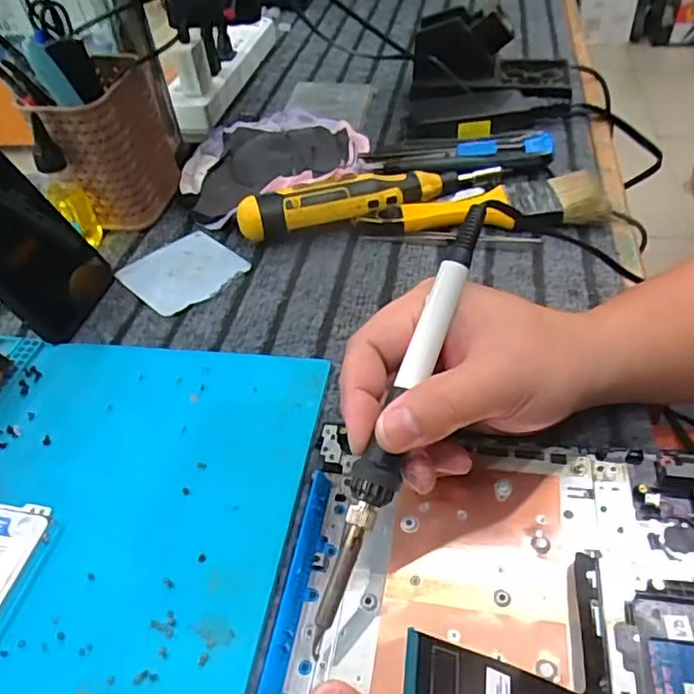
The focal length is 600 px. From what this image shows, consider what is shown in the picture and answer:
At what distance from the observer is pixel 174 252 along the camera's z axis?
0.479 meters

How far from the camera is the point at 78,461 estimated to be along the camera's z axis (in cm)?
33.9

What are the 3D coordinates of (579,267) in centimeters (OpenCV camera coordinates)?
(16.9, -5.7, 42.4)

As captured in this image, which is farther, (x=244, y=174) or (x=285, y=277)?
(x=244, y=174)

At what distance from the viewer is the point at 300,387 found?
14.34 inches

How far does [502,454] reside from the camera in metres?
0.314

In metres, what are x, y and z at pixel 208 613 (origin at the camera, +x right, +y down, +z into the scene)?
(-0.062, 0.121, 0.273)

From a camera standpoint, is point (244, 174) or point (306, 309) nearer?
point (306, 309)

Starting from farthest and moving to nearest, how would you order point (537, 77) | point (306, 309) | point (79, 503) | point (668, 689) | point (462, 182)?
point (537, 77)
point (462, 182)
point (306, 309)
point (79, 503)
point (668, 689)

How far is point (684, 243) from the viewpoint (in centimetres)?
172.4

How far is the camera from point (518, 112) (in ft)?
1.808

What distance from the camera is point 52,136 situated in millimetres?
454

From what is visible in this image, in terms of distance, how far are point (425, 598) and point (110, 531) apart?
0.528ft

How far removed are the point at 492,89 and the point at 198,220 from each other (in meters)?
0.321

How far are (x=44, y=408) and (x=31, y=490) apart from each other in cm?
6.1

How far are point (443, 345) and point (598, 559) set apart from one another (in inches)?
4.86

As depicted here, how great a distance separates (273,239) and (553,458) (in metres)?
0.268

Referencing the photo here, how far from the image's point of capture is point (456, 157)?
0.509 meters

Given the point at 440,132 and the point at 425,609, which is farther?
the point at 440,132

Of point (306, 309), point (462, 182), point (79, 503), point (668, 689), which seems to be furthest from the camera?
point (462, 182)

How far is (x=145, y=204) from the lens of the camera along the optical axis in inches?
19.91

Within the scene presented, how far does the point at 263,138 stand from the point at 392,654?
465 mm

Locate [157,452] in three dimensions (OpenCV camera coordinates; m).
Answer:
(-0.105, 0.059, 0.340)
